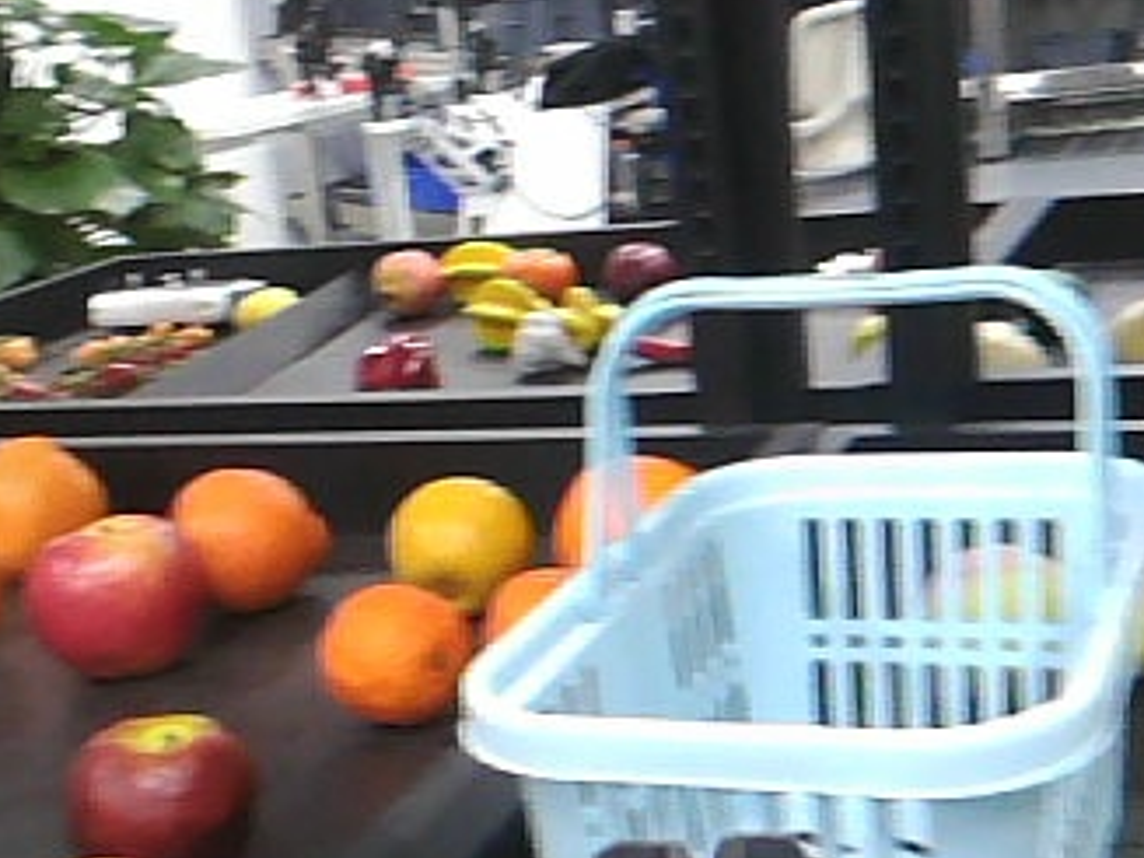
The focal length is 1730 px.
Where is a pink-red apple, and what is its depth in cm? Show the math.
Position in the image: (162, 782)
Endpoints: (78, 751), (248, 833)
Span in the image = √((248 − 78)² + (833 − 751)²) = 189 px
Actual span ≈ 7.6 cm
Distance = focal length × actual span ÷ span in the image = 1730 × 7.6 ÷ 189 = 69.6 cm
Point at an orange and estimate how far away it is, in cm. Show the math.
Position in the image: (397, 642)
Endpoints: (368, 715), (416, 591)
Span in the image = √((416 − 368)² + (715 − 591)²) = 133 px
Actual span ≈ 6.7 cm
Distance = focal length × actual span ÷ span in the image = 1730 × 6.7 ÷ 133 = 87.2 cm
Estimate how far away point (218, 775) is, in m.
0.717
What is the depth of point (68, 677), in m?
1.031
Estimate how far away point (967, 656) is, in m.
0.724
